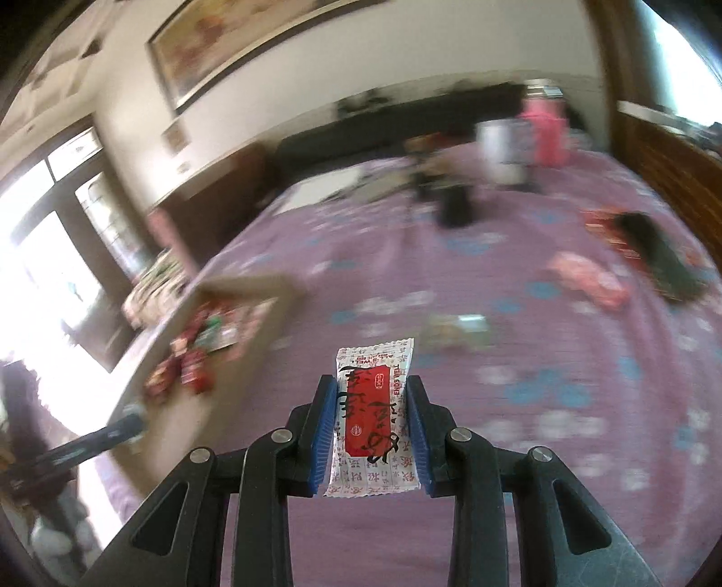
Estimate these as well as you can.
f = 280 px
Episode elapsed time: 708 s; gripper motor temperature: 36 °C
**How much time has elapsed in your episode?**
708 s

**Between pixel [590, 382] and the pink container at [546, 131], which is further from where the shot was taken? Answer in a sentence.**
The pink container at [546, 131] is the farther one.

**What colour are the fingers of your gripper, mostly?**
Black, with some blue

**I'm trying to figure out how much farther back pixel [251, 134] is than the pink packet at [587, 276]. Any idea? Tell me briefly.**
Around 144.0 cm, I think.

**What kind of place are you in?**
A room inside a home

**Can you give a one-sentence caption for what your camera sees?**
A gripper holds a small red and white packet above a table with a purple flowered cloth.

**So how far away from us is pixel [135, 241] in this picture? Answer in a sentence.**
It's about 230.9 cm away.

